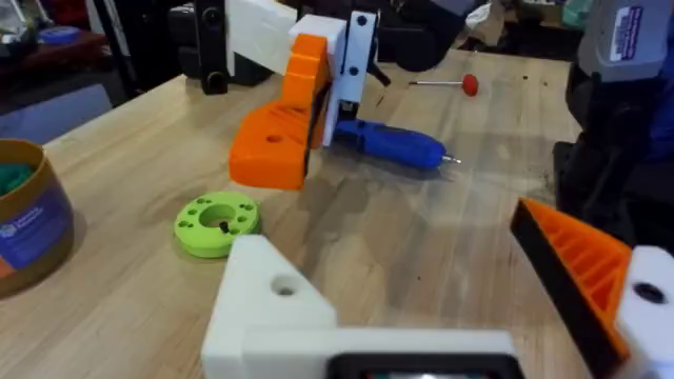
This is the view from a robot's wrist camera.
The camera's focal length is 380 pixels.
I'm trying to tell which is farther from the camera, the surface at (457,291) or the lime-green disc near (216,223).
the lime-green disc near (216,223)
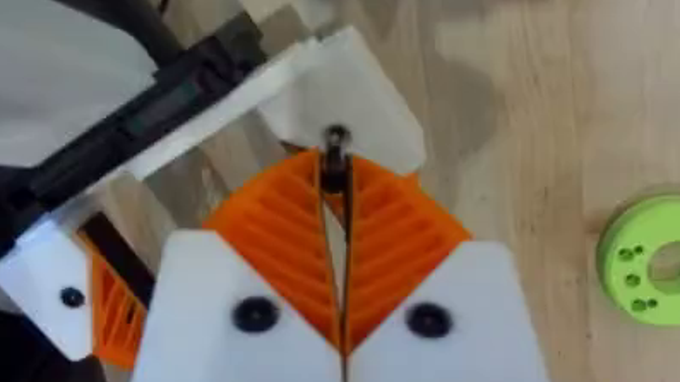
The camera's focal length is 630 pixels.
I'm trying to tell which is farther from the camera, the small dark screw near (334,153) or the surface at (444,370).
the small dark screw near (334,153)
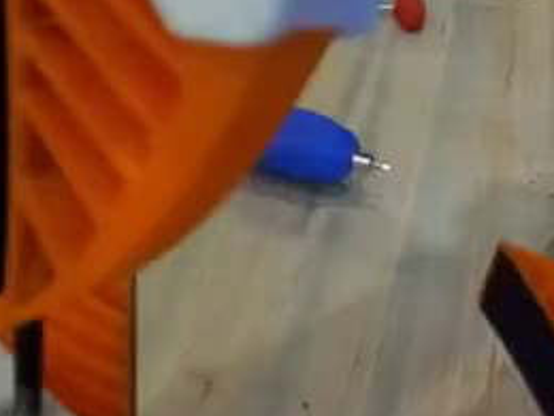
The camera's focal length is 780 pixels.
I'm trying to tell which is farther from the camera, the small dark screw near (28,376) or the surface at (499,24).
the surface at (499,24)
